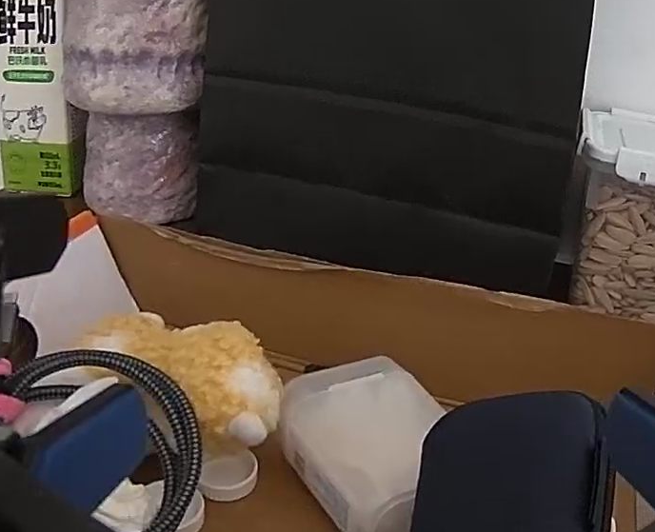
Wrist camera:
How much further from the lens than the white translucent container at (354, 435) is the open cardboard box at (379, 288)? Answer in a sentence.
Relative to the white translucent container at (354, 435), the open cardboard box at (379, 288) is further back by 6.7 centimetres.

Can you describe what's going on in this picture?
A cardboard box holds a fluffy toy, a clear plastic container, white lids and a dark case, with a braided cable at the left. Behind the box are a milk carton, a purple and white patterned object, a large black panel and a tub of seeds. Parts of what may be a gripper show in blue and black near the lower edges.

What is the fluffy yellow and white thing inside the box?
A plush toy

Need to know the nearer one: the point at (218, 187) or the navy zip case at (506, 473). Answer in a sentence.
Comparing how far the point at (218, 187) and the navy zip case at (506, 473) are from the camera, the nearer is the navy zip case at (506, 473).

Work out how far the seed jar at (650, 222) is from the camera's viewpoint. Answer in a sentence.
Measured from the camera, the seed jar at (650, 222) is 39.9 centimetres away.

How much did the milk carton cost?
I can't tell the carton's price from the photo.

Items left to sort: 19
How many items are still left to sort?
There are 19 items left to sort.

